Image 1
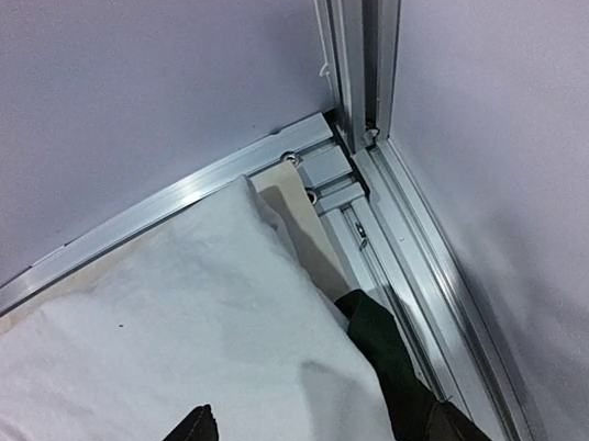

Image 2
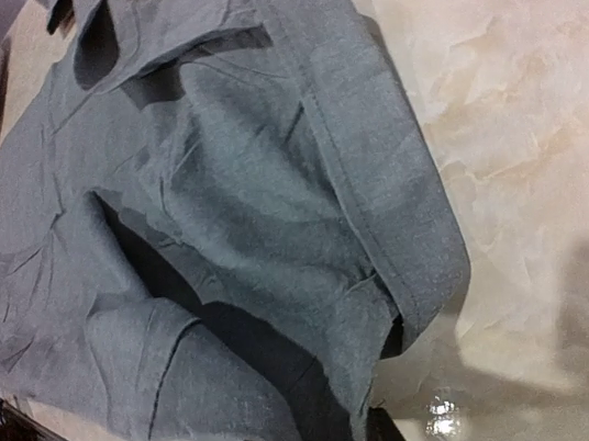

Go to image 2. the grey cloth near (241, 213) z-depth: 18 cm
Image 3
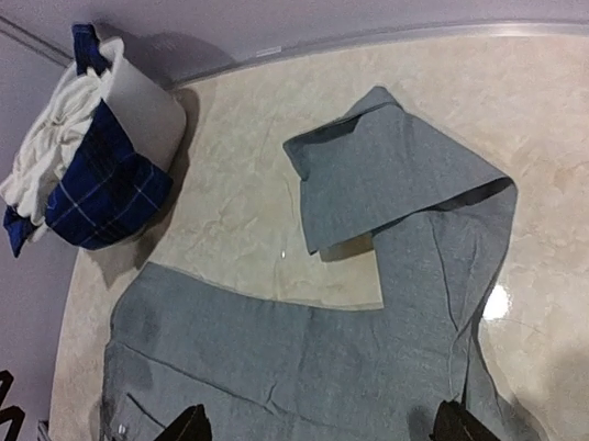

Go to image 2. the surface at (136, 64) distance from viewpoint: 21 cm
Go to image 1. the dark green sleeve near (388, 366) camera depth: 16 cm
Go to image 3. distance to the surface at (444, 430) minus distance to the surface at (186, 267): -34 cm
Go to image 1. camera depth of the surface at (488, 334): 20 cm
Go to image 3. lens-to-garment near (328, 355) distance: 28 cm
